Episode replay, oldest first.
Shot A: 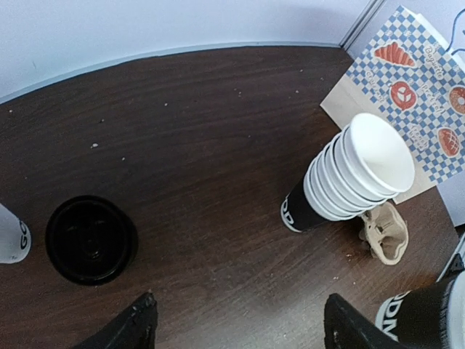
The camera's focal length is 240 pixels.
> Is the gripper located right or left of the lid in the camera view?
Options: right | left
right
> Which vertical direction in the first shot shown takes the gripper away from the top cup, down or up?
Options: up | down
down
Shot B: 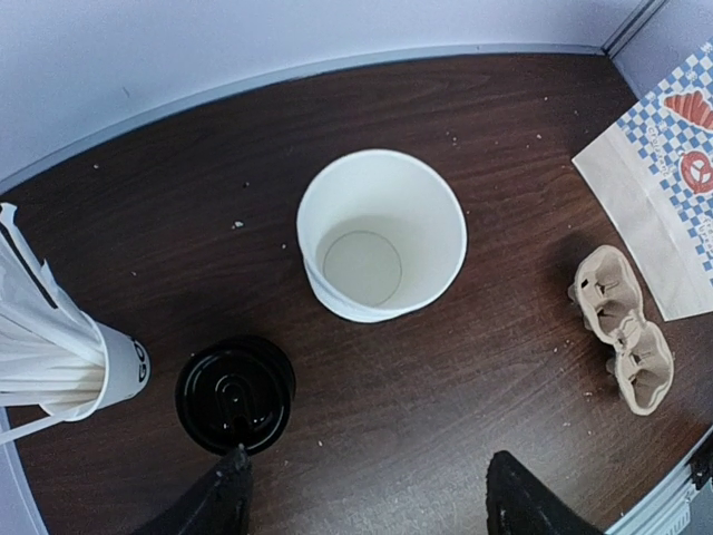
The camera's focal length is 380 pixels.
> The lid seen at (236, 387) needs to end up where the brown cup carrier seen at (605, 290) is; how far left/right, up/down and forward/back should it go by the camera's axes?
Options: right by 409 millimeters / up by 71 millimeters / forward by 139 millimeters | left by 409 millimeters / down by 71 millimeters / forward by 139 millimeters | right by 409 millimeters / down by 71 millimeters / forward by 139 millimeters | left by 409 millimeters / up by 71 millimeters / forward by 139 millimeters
right by 409 millimeters / up by 71 millimeters / forward by 139 millimeters
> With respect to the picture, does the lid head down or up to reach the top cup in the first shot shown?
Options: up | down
up
